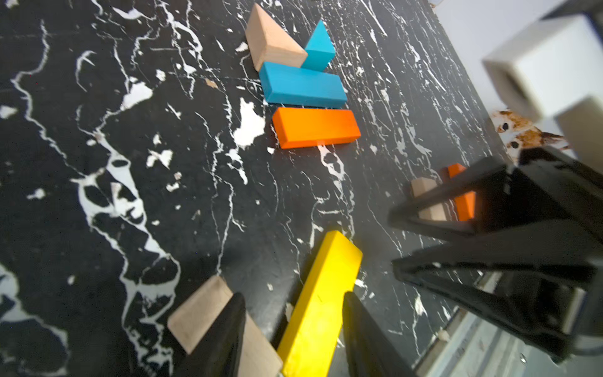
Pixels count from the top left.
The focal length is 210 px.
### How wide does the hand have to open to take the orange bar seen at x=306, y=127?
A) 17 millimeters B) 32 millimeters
B

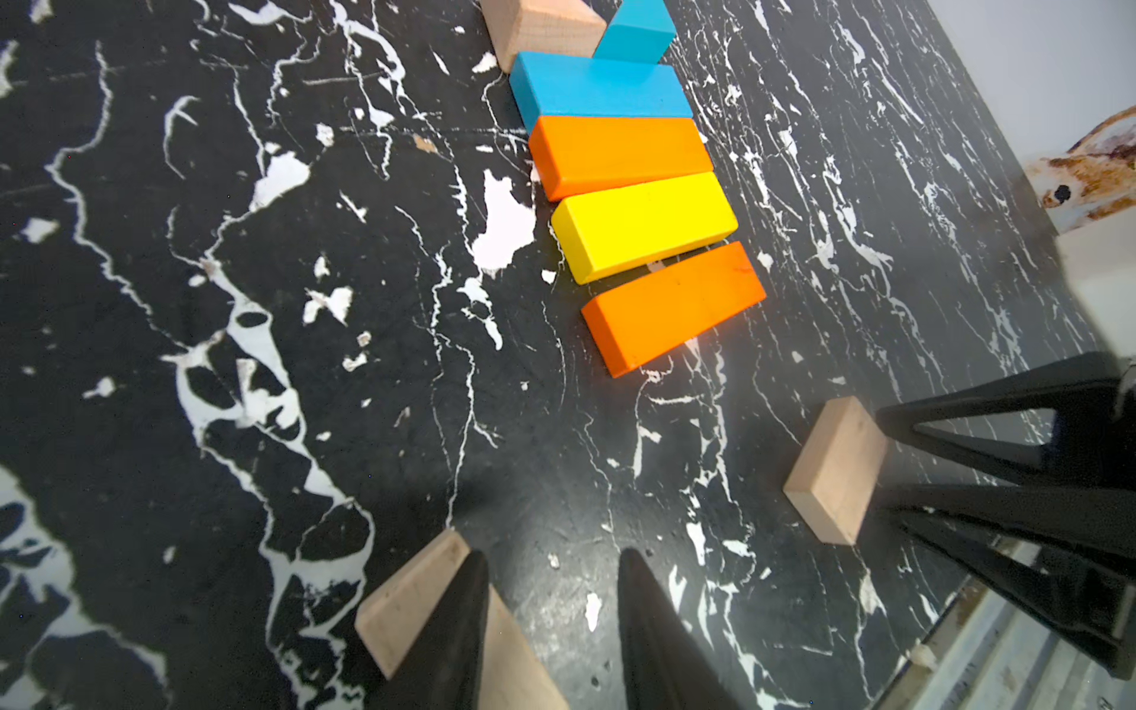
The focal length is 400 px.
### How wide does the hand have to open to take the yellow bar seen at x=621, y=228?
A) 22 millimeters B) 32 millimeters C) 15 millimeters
B

